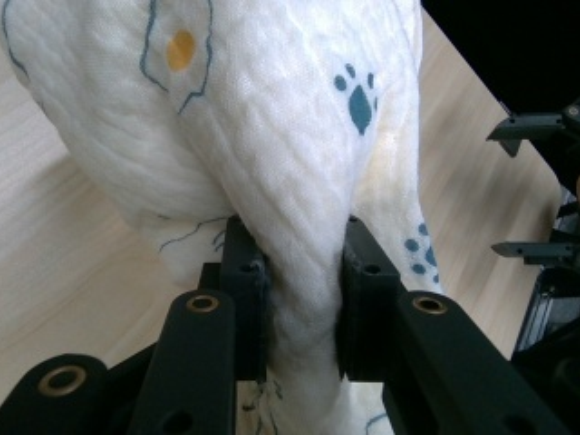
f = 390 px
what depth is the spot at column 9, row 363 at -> 15 cm
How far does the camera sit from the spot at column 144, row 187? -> 9 cm
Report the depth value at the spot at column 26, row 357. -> 15 cm
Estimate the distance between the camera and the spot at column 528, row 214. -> 37 cm
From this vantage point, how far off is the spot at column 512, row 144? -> 37 cm
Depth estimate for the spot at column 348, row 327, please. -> 8 cm
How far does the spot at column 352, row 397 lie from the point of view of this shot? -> 10 cm
